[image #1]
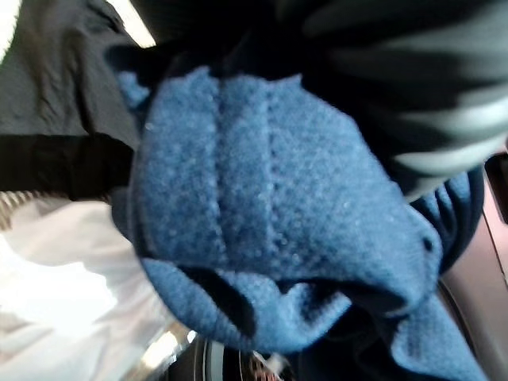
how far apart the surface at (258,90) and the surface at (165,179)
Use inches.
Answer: 1.1 inches
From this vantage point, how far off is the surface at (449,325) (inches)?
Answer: 2.5 inches
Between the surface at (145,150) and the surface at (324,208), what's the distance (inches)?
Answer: 1.6 inches
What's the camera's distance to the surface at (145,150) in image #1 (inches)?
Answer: 2.2 inches
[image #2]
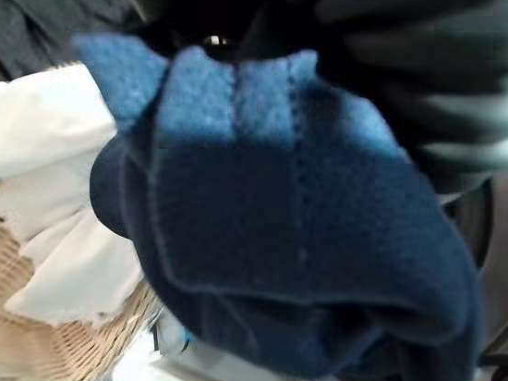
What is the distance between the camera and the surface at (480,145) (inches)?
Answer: 2.4 inches
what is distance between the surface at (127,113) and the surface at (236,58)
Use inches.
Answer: 1.0 inches
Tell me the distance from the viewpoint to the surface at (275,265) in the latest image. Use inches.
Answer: 1.9 inches
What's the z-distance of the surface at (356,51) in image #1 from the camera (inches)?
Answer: 2.0 inches
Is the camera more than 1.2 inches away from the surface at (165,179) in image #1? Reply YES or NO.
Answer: YES
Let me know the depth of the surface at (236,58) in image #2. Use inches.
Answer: 2.4 inches
